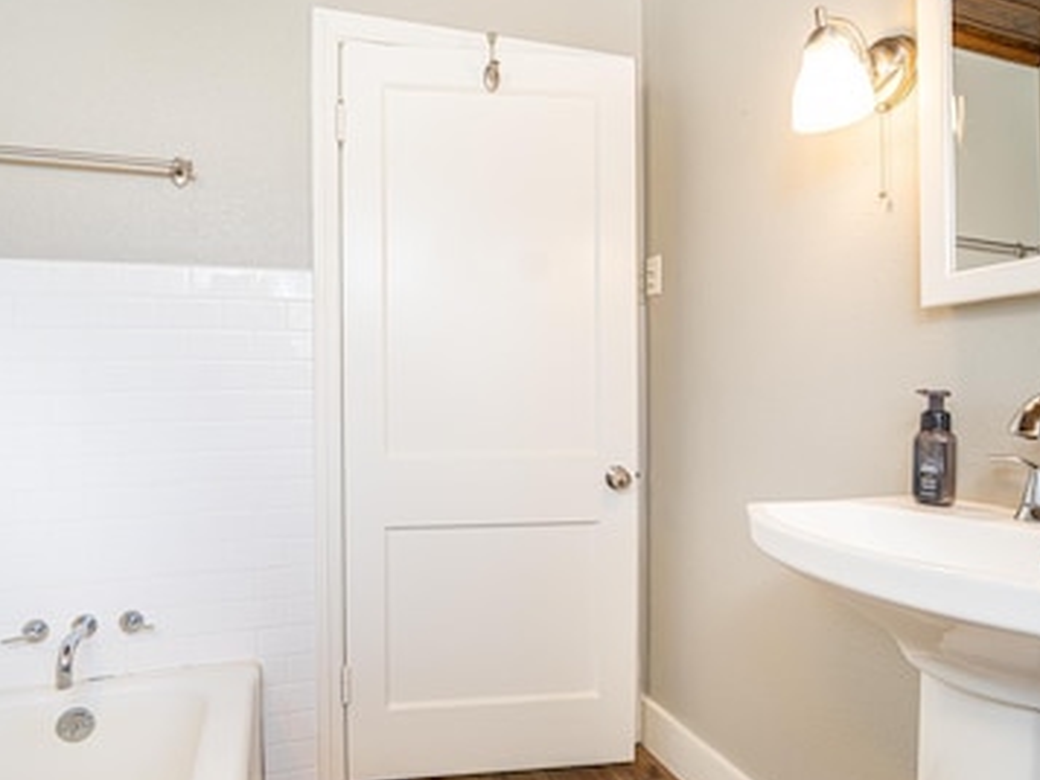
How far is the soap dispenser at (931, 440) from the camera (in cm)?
103.2
